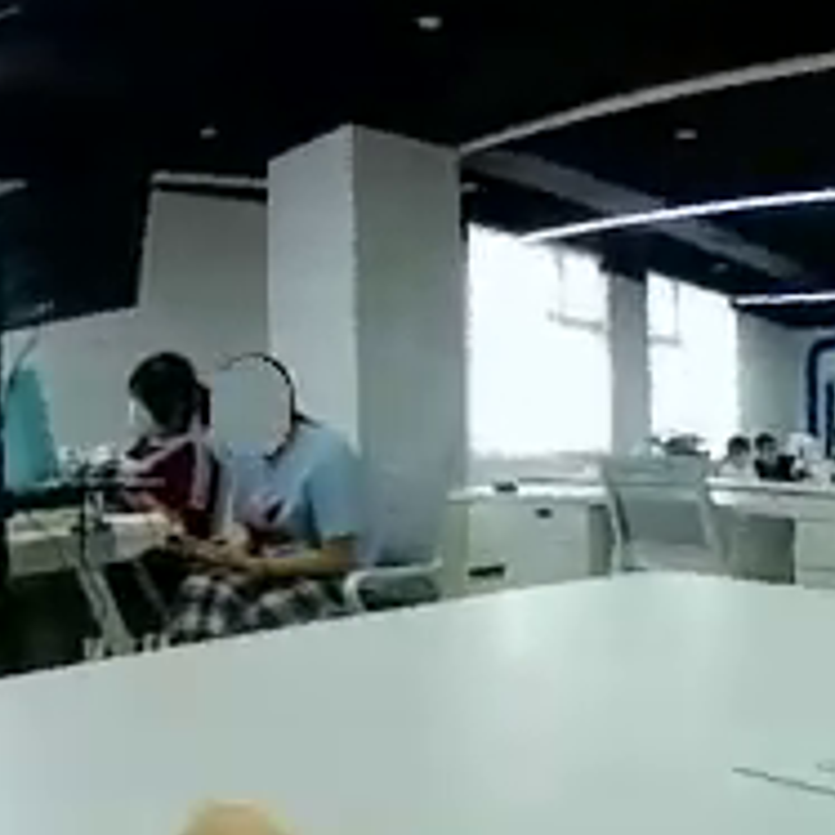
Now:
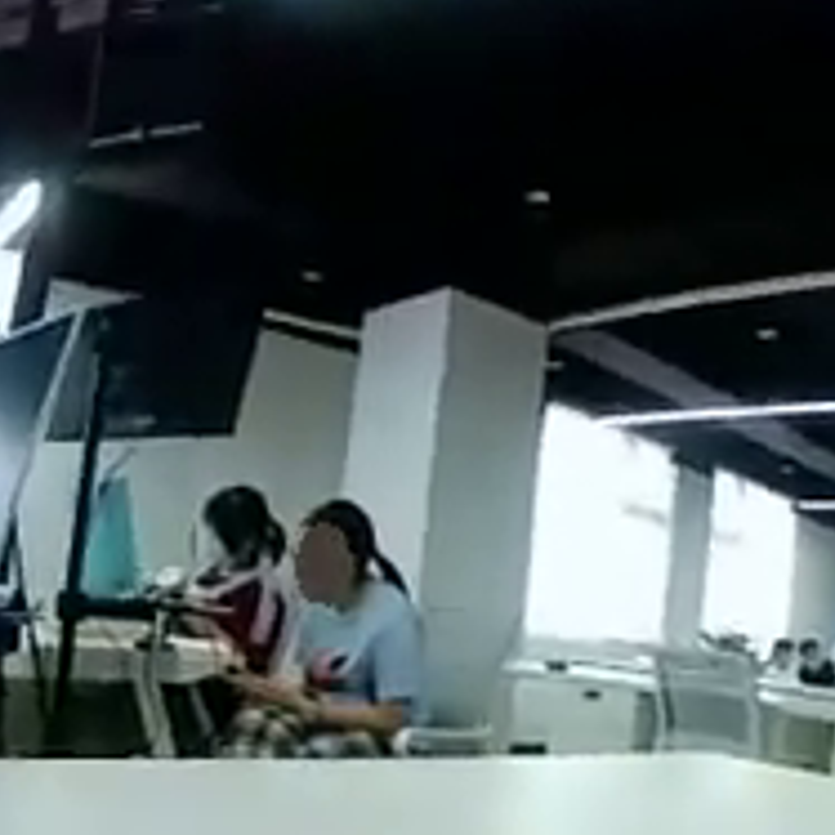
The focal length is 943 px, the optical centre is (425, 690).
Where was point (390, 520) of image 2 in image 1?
[317, 364]
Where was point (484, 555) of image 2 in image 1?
[419, 387]
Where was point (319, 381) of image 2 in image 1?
[229, 236]
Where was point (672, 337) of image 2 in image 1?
[586, 147]
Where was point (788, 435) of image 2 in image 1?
[718, 233]
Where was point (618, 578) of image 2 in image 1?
[559, 389]
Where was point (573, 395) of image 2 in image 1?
[493, 215]
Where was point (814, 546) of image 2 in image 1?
[757, 341]
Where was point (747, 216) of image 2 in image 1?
[650, 20]
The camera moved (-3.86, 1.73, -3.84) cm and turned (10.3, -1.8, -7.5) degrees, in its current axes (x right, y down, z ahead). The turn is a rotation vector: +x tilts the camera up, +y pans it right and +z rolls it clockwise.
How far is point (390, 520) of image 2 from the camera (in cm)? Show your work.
In image 1: (317, 364)
Lens distortion: too large to triangulate
Depth by eye ≈ 456.9 cm
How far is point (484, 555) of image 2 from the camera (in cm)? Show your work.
In image 1: (419, 387)
Lens distortion: too large to triangulate
Depth by eye ≈ 467.1 cm
